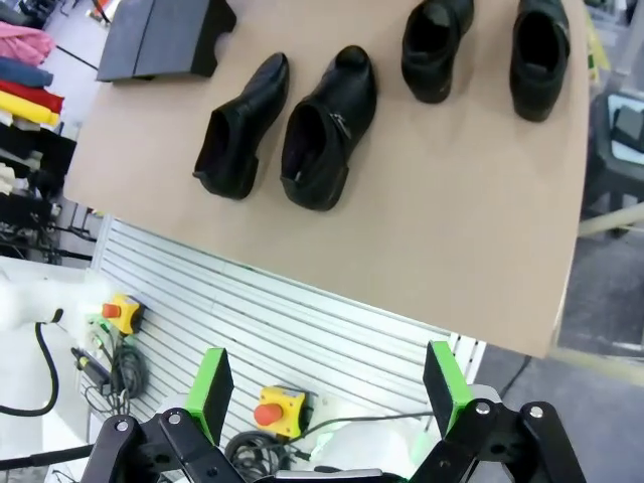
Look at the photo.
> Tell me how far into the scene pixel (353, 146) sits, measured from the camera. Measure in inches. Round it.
Approximately 19in.
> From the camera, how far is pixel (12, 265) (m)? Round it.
Maybe 1.23m.
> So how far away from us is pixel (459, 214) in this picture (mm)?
About 451mm.
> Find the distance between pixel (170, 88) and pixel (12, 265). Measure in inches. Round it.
About 49in, straight-line.
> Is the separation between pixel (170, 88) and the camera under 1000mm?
Yes
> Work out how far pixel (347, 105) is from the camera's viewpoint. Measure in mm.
About 475mm from the camera.
